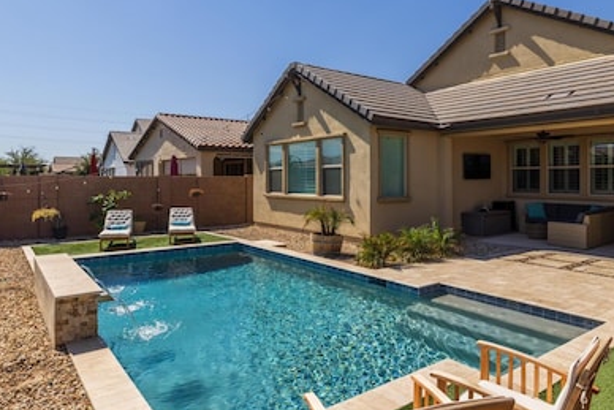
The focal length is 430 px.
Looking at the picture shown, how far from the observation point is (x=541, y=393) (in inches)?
178

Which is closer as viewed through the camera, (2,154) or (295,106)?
(295,106)

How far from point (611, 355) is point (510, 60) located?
40.1 ft

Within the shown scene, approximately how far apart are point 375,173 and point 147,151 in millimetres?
21868

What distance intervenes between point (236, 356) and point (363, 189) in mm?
7340

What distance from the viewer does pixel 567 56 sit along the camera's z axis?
527 inches

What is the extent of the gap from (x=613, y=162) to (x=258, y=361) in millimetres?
12726

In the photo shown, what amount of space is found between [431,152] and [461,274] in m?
5.52

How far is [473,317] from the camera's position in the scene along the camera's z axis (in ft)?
24.4

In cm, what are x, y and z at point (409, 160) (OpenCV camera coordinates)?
(319, -140, 1328)

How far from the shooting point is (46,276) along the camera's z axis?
7334mm

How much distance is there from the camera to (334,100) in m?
13.6

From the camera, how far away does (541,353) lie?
19.6ft

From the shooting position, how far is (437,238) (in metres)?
11.6

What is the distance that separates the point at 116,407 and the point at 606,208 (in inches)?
536

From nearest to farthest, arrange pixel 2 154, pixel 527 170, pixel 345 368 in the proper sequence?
pixel 345 368 < pixel 527 170 < pixel 2 154

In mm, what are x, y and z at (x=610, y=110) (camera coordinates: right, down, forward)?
(7101, -2232, 9730)

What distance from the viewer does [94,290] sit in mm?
6393

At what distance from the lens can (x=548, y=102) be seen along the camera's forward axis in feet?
37.2

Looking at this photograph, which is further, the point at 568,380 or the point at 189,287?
the point at 189,287

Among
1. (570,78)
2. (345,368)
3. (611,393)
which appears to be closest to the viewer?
(611,393)

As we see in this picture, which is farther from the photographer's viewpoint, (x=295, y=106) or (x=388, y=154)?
(x=295, y=106)

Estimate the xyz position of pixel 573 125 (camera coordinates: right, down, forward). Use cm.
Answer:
(732, -218, 1146)
